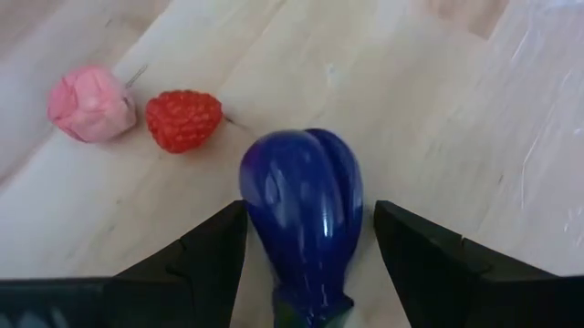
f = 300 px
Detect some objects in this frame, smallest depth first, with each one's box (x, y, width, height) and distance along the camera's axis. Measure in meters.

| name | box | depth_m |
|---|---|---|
| dark blue glossy object | [240, 129, 122, 198] | 0.083 |
| pink ball | [47, 67, 89, 76] | 0.103 |
| red raspberry | [146, 90, 77, 63] | 0.104 |

